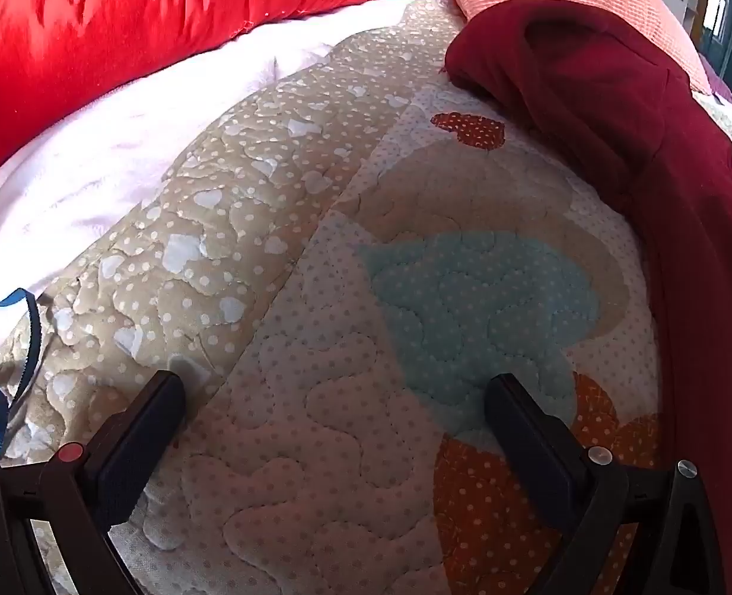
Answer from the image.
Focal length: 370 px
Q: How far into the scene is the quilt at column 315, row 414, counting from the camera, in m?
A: 0.10m
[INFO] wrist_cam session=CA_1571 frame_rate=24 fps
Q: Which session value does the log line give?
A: CA_1571
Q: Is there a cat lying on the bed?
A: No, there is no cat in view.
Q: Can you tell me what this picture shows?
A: Dark gripper fingers reach over a patterned quilt decorated with hearts and dots, with a dark red piece of clothing on the right and a bright red, shiny fabric item at the top left.
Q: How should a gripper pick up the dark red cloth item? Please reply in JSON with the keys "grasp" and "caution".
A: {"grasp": "Pinch a raised fold of the fabric and lift slowly", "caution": "Avoid catching the bedding underneath along with it"}
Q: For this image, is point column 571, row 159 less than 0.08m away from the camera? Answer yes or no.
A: no
